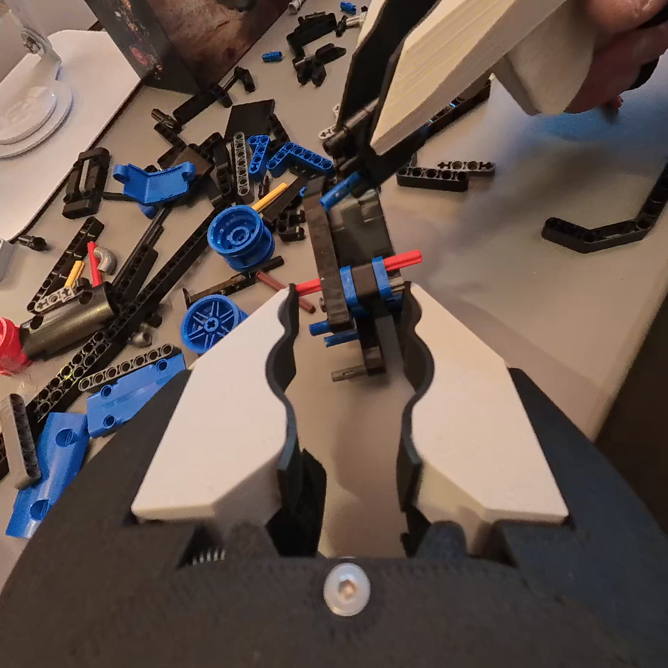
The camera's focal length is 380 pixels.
- Find the distance between the blue pin at column 341, row 189 and the grey table at column 508, row 292. Round it.
- About 9 cm.
- please estimate depth for the black angled beam at column 628, row 237
Round it.
- Looks like 16 cm.
- Work out how far the surface at column 172, row 84 is from the surface at column 623, row 243. Round it.
- About 32 cm, straight-line.
